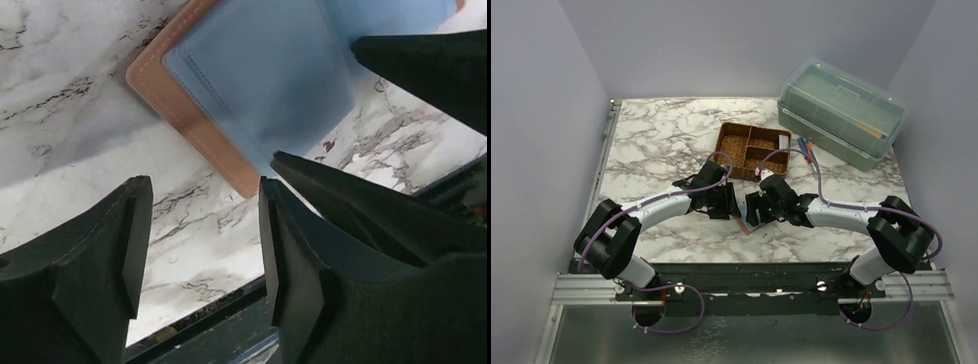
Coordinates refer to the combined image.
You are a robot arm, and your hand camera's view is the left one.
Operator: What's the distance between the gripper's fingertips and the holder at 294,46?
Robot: Around 7.1 cm.
